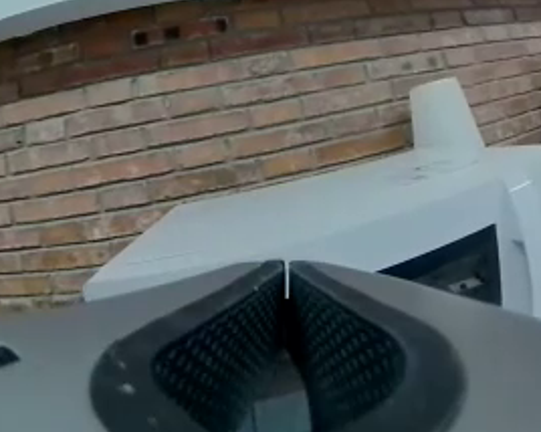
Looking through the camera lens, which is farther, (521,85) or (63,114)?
(521,85)

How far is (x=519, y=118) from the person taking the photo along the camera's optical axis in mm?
736

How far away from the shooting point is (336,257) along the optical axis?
21.4cm

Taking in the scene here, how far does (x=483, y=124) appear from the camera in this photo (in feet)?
2.38

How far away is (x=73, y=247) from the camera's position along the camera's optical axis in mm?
673

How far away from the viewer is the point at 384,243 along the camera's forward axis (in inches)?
8.46

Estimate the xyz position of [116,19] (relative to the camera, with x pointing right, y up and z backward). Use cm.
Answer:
(-37.9, 43.6, -57.3)

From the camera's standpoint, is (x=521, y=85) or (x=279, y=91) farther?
(x=521, y=85)

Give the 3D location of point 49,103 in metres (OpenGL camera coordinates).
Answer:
(-0.528, 0.227, -0.602)

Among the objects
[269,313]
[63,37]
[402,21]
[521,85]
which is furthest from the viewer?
[521,85]

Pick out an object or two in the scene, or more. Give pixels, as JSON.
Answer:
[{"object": "dark door window", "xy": [451, 263]}]

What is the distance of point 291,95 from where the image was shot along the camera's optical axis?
65.5 centimetres

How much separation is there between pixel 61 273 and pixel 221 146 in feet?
1.61

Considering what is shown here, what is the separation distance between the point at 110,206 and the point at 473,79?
1.00 m

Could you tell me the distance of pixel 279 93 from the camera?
65.1cm

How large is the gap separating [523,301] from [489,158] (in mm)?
151

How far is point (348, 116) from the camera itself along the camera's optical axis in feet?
2.23

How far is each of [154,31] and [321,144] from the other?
477 mm
